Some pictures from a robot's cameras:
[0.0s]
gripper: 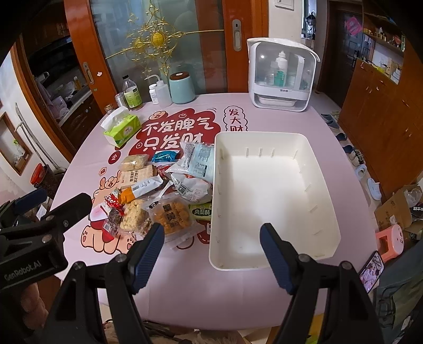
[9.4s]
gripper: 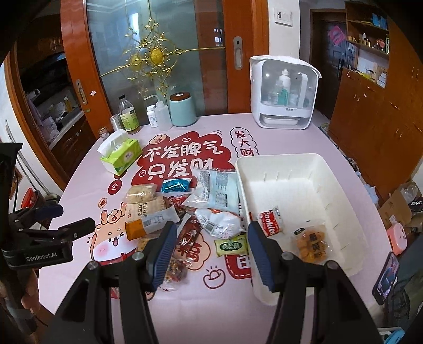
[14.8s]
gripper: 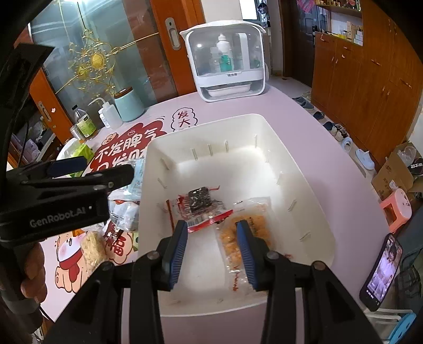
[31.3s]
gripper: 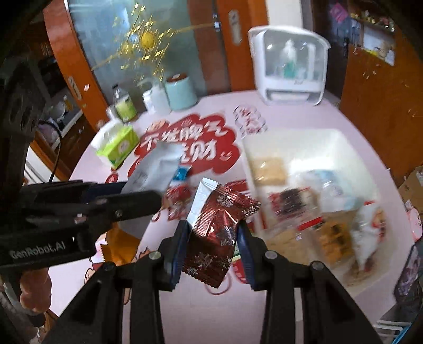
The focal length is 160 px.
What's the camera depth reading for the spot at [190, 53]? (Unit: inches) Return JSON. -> {"answer_in": 20.2}
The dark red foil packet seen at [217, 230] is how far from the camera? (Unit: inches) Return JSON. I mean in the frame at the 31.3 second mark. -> {"answer_in": 4.5}
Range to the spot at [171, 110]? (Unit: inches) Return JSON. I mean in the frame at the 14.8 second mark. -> {"answer_in": 22.5}
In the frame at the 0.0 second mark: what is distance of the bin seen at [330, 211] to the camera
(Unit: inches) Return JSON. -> {"answer_in": 10.0}
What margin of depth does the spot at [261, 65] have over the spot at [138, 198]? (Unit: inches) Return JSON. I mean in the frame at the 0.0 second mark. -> {"answer_in": 3.2}
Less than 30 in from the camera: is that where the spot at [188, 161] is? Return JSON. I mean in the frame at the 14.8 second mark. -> {"answer": true}
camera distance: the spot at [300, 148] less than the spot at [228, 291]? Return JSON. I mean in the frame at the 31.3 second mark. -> {"answer": false}
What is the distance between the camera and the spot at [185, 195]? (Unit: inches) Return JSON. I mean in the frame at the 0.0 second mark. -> {"answer_in": 12.8}
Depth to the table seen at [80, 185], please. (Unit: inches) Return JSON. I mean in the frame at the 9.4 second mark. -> {"answer_in": 18.9}
